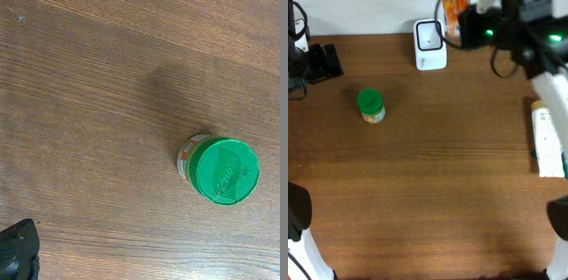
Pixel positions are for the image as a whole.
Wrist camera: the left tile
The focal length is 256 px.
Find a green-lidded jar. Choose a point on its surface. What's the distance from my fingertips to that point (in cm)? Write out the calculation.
Where the fingertips would meet: at (162, 231), depth: about 9.5 cm
Green-lidded jar: at (223, 169), depth: about 24.3 cm
Forward = object depth - fingertip depth = 24.3 - 9.5 = 14.8 cm
Right of the fingertips: about 5.7 cm
Down from the fingertips: about -0.7 cm
Straight-line distance = sqrt(forward^2 + right^2 + down^2) = sqrt(14.8^2 + 5.7^2 + (-0.7)^2) = 15.9 cm
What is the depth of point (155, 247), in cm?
32.4
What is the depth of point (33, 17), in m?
0.281
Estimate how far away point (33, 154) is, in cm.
29.1
